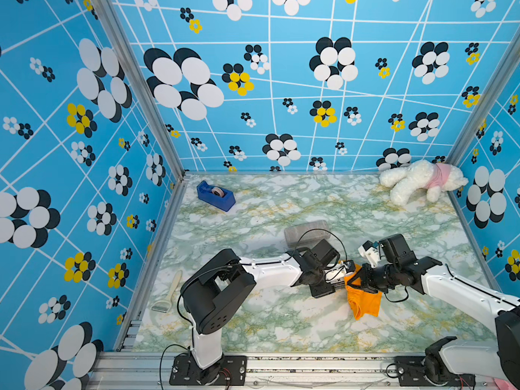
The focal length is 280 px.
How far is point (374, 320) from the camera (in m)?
0.842
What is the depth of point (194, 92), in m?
0.978
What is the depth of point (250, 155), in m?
1.192
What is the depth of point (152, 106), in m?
0.990
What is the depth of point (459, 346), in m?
0.602
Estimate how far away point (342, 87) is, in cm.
97.2
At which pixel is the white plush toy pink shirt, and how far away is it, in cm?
(435, 177), 107.6 cm
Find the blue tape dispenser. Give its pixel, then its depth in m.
(222, 199), 1.064 m
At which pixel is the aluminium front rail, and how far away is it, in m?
(129, 382), 0.748 m
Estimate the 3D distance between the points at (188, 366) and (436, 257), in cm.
85.3
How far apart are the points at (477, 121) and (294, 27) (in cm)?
73.9
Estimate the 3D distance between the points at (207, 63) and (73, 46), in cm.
34.5
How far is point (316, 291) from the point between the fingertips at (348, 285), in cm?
10.6
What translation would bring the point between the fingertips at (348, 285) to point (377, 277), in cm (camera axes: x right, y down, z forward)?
6.2, -4.8, -9.0
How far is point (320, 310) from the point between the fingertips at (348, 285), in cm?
11.9
